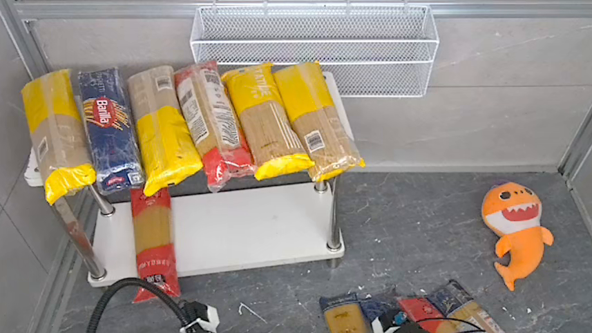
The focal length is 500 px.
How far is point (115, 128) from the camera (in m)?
0.743
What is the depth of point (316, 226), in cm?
105.0
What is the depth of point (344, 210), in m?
1.159
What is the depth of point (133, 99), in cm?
82.4
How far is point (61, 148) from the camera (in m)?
0.719
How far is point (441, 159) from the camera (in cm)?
125.8
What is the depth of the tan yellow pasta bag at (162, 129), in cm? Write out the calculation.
Actual size: about 8.4 cm
Edge pixels: (135, 135), (190, 123)
Size in pixels = sqrt((190 - 135)^2 + (135 - 123)^2) = 56 px
Depth = focal length * actual size / size in pixels = 500 * 8.4 / 56 = 75.0 cm
